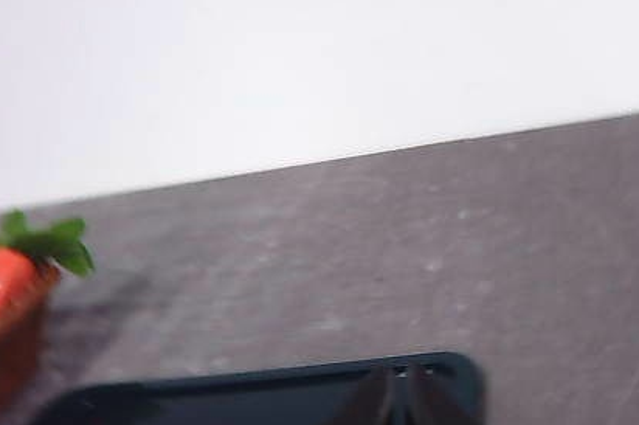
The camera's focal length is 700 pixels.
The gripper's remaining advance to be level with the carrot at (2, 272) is 31 cm.
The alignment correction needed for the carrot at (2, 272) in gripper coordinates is 26 cm left and 13 cm down.
